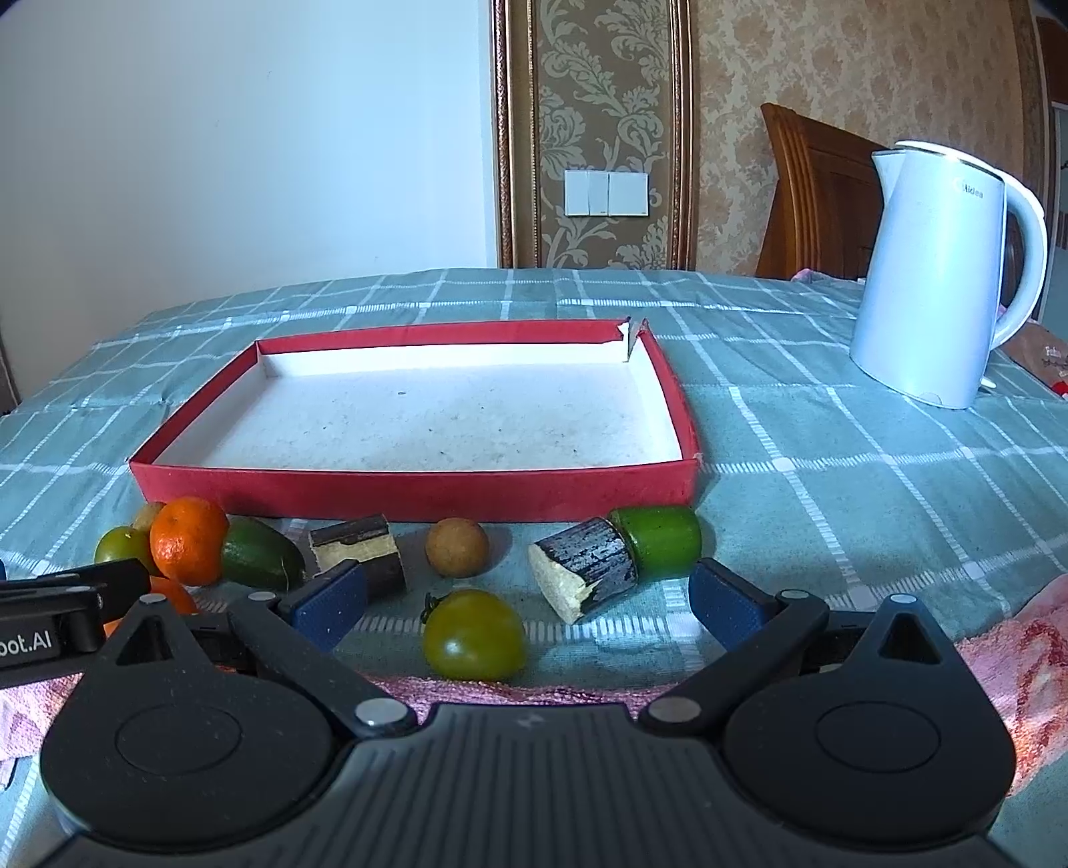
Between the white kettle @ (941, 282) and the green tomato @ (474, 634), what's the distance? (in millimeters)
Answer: approx 447 millimeters
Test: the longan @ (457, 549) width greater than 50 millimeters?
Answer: No.
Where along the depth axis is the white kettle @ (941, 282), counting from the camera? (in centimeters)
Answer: I'd say 30.2 centimeters.
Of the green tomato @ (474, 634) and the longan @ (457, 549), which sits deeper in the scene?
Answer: Farther: the longan
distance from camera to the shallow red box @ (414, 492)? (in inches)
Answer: Maybe 8.6 inches.
